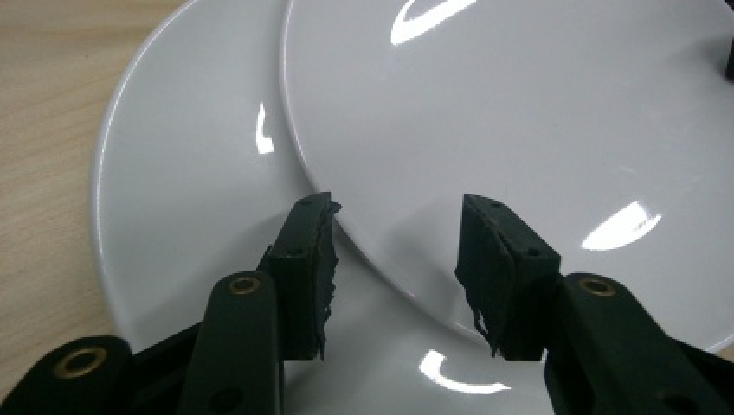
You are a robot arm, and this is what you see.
**Question:** How far would I have to move to get from point <428, 134> to point <437, 66> in a straight line?
1. 1.1 cm
2. 6.3 cm
3. 3.5 cm
4. 2.0 cm
**Answer:** 3.

**Question:** Please give distance of point <572, 208> from point <257, 111>.
1. 12.4 cm
2. 2.9 cm
3. 1.4 cm
4. 6.0 cm
**Answer:** 1.

**Question:** camera to point <428, 134> distance pls
1. 14.1 cm
2. 26.7 cm
3. 7.5 cm
**Answer:** 1.

